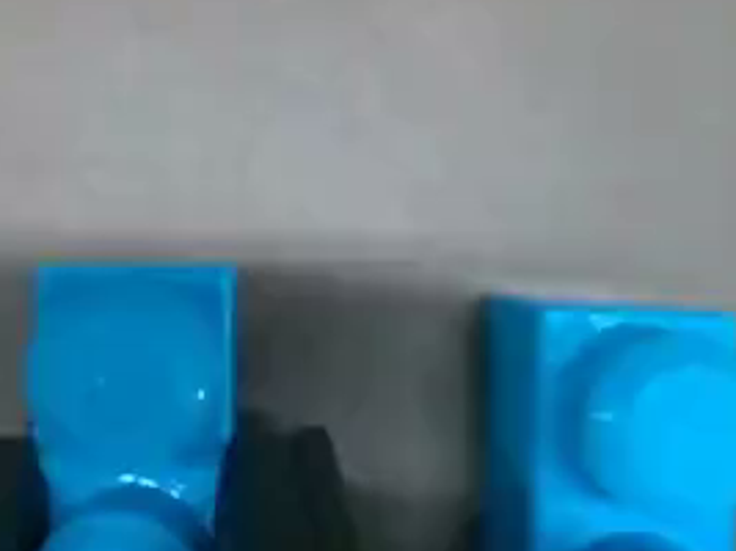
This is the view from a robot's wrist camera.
Find the distance between the spot at (260,331) and the camera. Measure in cm. Answer: approximately 20.6 centimeters
From this vantage point, how far off is the blue block at (130,522)? Measure in cm. Answer: approximately 13.3 centimeters
Along the viewing direction, how far away is the spot at (698,513)? Measure in cm. Answer: approximately 16.0 centimeters
